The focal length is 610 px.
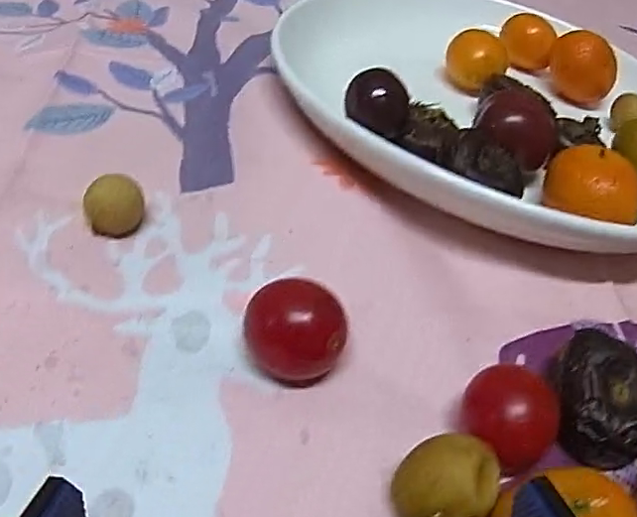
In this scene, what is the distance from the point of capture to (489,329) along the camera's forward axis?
0.687 feet

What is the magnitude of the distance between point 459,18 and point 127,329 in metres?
0.311

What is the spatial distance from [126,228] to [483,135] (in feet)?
0.481

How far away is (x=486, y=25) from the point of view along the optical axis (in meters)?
0.385

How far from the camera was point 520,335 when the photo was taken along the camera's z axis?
20.9cm

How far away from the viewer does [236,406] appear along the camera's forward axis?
177 mm

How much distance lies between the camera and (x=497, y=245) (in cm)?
24.1

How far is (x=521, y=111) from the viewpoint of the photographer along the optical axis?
0.249 metres

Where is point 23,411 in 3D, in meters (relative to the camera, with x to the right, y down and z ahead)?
(-0.089, 0.044, 0.164)

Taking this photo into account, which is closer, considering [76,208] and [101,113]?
[76,208]

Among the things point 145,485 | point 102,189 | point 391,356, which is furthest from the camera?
point 102,189

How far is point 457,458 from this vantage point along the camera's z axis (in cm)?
14.8

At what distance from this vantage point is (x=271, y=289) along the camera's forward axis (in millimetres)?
182

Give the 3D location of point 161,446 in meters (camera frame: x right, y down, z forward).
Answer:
(-0.045, 0.053, 0.164)

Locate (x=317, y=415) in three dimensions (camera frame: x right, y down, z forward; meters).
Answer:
(0.000, 0.047, 0.178)

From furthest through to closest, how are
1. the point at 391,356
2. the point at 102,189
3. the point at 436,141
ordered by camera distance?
the point at 436,141, the point at 102,189, the point at 391,356

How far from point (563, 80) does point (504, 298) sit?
18.5 centimetres

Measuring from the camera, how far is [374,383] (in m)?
0.188

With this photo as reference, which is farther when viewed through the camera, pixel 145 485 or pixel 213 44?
pixel 213 44

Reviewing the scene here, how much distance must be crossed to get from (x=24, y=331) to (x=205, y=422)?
7.0 centimetres

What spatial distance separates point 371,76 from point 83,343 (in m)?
0.146

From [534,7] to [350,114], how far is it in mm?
342

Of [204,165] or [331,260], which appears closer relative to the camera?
[331,260]
